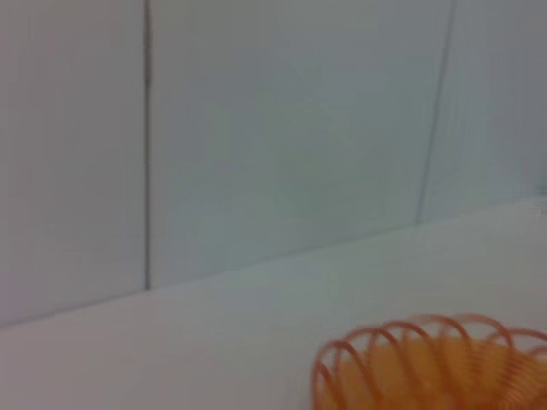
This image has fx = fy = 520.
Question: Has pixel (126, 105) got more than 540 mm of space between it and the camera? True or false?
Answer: false

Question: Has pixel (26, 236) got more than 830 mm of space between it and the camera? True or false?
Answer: false

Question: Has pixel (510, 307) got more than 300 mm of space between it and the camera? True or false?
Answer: true

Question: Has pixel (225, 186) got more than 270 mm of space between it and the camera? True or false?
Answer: true

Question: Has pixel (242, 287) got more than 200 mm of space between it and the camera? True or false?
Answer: true

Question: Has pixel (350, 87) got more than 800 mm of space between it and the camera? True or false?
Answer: false

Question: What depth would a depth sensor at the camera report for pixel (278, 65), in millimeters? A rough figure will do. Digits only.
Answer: 493

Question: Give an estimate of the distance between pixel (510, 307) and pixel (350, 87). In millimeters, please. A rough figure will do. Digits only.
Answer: 270

